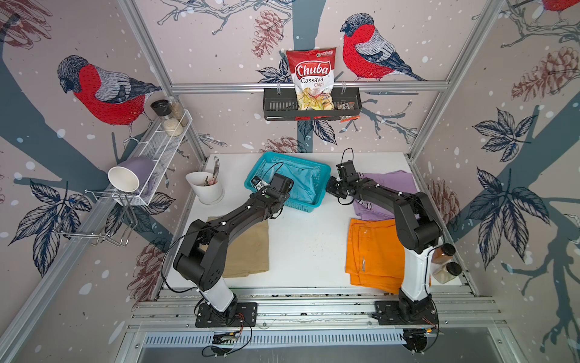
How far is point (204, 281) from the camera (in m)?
0.449
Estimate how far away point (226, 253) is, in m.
0.485
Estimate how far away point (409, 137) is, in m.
1.215
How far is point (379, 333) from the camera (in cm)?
71.4
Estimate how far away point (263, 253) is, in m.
0.877
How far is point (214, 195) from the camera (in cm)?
99.4
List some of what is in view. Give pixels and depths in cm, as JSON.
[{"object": "metal utensils in cup", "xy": [213, 180], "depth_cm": 102.0}, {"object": "beige spice jar", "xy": [449, 272], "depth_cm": 75.0}]
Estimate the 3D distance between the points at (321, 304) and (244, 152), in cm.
84.8
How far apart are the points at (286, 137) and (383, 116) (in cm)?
51.3
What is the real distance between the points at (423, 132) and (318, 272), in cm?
86.4
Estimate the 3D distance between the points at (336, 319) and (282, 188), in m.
0.477
